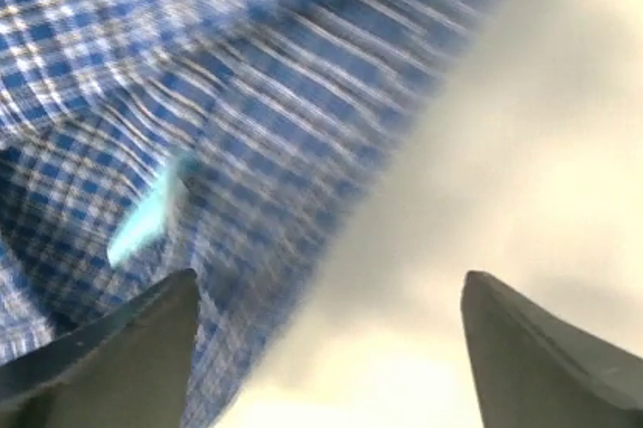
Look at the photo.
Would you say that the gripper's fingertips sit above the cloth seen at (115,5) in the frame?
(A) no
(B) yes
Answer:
A
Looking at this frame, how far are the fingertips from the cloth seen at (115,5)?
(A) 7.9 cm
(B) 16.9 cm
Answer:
A
